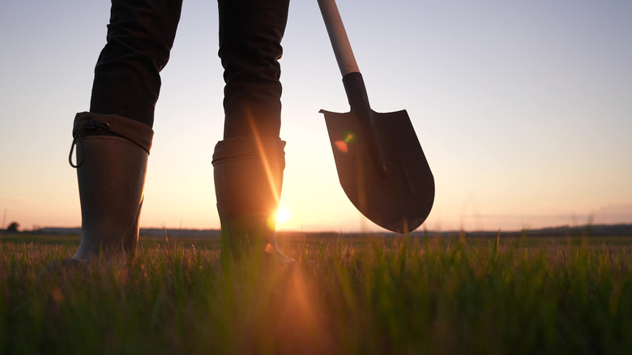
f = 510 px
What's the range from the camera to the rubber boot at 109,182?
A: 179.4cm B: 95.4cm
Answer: B
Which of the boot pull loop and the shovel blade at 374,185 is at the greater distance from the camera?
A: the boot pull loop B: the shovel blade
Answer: B
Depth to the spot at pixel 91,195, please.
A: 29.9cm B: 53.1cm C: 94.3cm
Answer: C
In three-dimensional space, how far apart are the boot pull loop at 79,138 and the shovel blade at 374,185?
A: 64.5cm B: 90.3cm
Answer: A
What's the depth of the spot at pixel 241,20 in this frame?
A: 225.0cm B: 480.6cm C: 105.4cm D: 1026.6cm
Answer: C
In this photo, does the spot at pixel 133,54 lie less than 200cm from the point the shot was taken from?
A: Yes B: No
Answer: A
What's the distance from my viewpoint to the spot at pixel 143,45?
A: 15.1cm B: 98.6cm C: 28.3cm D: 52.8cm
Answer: B
